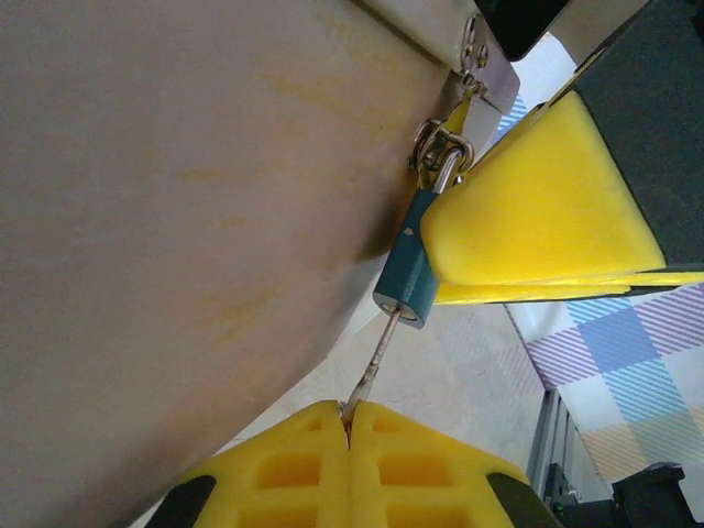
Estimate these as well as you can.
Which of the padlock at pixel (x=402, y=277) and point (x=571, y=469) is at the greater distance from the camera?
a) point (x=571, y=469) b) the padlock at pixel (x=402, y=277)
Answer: a) point (x=571, y=469)
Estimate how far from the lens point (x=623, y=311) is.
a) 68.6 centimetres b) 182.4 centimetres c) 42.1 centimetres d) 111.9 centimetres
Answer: a) 68.6 centimetres
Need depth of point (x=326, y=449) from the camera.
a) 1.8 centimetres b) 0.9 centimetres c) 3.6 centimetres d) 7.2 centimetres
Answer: d) 7.2 centimetres
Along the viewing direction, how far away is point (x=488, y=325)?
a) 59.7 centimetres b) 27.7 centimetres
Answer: a) 59.7 centimetres
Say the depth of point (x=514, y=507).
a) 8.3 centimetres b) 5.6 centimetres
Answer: b) 5.6 centimetres
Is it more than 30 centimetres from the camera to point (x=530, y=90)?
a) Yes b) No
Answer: a) Yes
